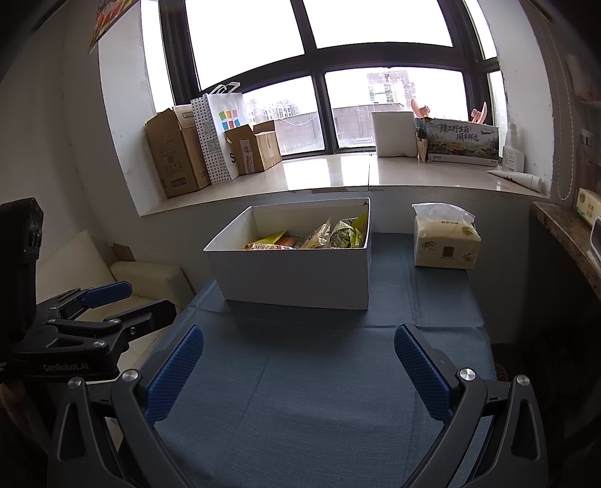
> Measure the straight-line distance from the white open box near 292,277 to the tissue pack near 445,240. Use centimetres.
29.1 centimetres
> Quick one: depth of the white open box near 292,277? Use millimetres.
367 millimetres
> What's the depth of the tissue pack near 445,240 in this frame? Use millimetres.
374 millimetres
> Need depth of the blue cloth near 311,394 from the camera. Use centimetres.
25.2 centimetres
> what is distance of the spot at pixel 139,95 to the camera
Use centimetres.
71.8 centimetres
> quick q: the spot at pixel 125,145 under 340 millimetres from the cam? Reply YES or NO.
NO
